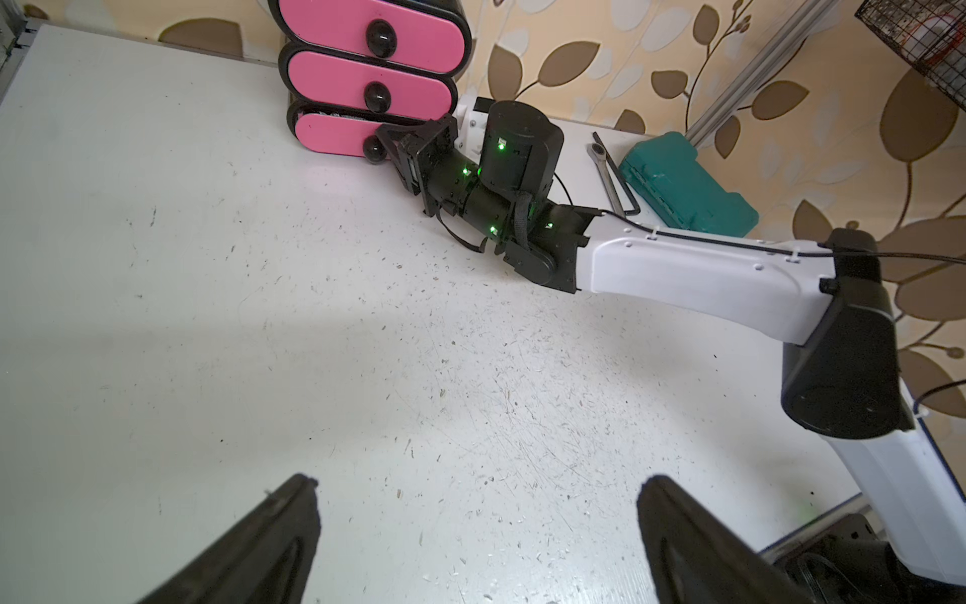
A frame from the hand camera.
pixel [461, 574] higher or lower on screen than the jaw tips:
lower
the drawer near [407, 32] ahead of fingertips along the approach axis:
36 cm
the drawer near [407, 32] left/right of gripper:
left
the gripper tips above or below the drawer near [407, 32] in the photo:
below
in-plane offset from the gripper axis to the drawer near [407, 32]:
8 cm to the left, 16 cm up
